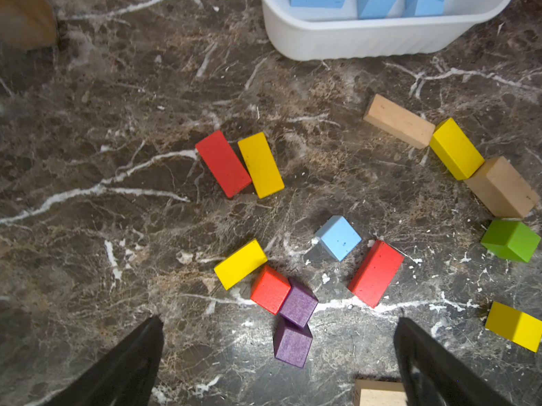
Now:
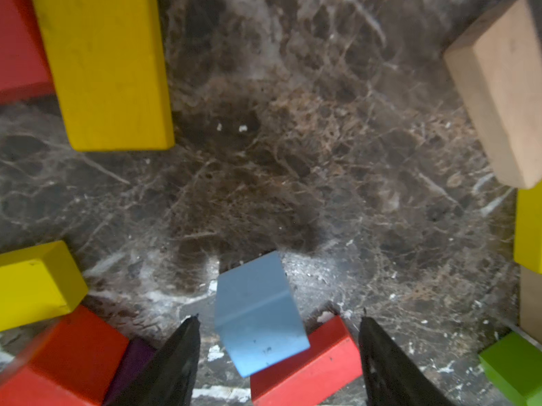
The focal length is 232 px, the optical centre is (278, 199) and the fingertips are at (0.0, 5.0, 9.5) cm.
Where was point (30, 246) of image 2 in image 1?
[246, 243]
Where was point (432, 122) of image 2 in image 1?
[372, 141]
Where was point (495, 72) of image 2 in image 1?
[381, 116]
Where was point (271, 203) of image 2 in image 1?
[323, 196]
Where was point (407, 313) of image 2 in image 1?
[415, 228]
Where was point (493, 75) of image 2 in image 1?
[381, 117]
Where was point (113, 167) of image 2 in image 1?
[266, 203]
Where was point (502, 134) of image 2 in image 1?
[400, 132]
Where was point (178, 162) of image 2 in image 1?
[285, 194]
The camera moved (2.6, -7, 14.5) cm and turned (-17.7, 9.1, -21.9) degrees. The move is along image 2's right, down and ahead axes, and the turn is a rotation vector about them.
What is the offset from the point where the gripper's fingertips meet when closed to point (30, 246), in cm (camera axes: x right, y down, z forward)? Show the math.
In image 1: (246, 243)
Lens distortion: small
With the camera's turn undone = (246, 243) rotated by (17.7, -9.1, 21.9) degrees = (207, 150)
Shift in x = 207 - 30 = 177 px
Pixels from centre = 207 - 278 = -71 px
Depth = (focal length * move right - pixels from centre * move ahead) / shift = (232 * 2.6 - (-71) * 14.5) / 177 = (603.2 - (-1029.5)) / 177 = 1632.7 / 177 = 9.2 cm
Right of the camera = (x - centre x) * depth / focal length = (30 - 278) * 9.2 / 232 = -9.8 cm
Down from the camera = (y - centre y) * depth / focal length = (246 - 199) * 9.2 / 232 = 1.9 cm
Offset = (right, down, depth) - fingertips = (-9.8, 1.9, 9.2) - (0.0, 5.0, 9.5) = (-9.8, -3.1, -0.3) cm
Between the fingers? no
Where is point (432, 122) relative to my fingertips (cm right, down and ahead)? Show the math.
In image 1: (372, 141)
Lens distortion: small
With the camera's turn undone = (372, 141) rotated by (17.7, -9.1, 21.9) degrees = (369, 101)
Shift in x = 369 - 432 = -63 px
Pixels from centre = 369 - 278 = 91 px
Depth = (focal length * move right - pixels from centre * move ahead) / shift = (232 * 2.6 - 91 * 14.5) / (-63) = (603.2 - 1319.5) / (-63) = -716.3 / (-63) = 11.4 cm
Right of the camera ~ 7.6 cm
Down from the camera ~ -3.6 cm
Offset = (right, down, depth) - fingertips = (7.6, -3.6, 11.4) - (0.0, 5.0, 9.5) = (7.6, -8.6, 1.9) cm
Between the fingers? no
